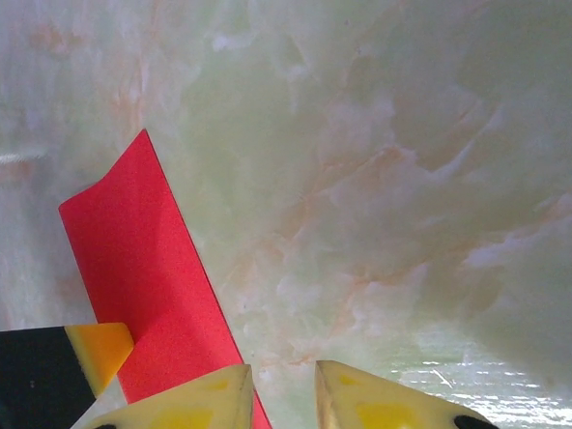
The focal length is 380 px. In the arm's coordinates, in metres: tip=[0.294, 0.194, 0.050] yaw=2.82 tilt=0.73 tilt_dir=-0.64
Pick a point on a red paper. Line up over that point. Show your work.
Red paper: at (134, 251)
Going straight down, the gripper lands at: (359, 324)
Error right in the picture ≈ -0.128 m
Error up in the picture ≈ 0.005 m
Picture right, in the arm's axes = (cos(yaw), sin(yaw)) = (cos(2.82), sin(2.82)) = (-0.949, 0.316)
Picture up, in the arm's axes = (-sin(yaw), cos(yaw)) = (-0.316, -0.949)
Move = error right * picture right + error up * picture up = -0.128 * (-0.949, 0.316) + 0.005 * (-0.316, -0.949) = (0.120, -0.045) m
Target = tip + move = (0.294, 0.194) + (0.120, -0.045) = (0.414, 0.149) m
Distance to move = sqrt(0.120^2 + (-0.045)^2) = 0.128 m
Lined up to begin with (within 0.02 m)? 0.128 >= 0.02, so no
